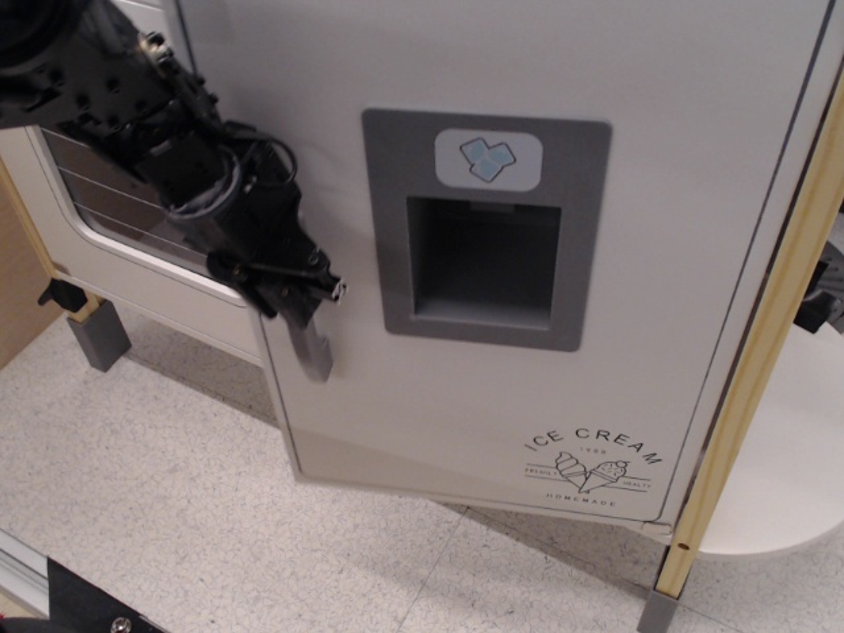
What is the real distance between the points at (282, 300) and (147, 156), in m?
0.105
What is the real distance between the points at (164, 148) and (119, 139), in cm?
3.2
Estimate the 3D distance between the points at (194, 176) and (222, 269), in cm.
7.9
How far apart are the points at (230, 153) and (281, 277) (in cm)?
6.6
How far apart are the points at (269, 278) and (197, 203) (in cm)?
6.0
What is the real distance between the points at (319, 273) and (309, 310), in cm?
6.6
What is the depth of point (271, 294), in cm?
40.4
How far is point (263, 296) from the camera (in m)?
0.443
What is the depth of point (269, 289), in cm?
39.7
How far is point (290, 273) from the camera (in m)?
0.395
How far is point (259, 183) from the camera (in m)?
0.372
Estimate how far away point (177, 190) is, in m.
0.343
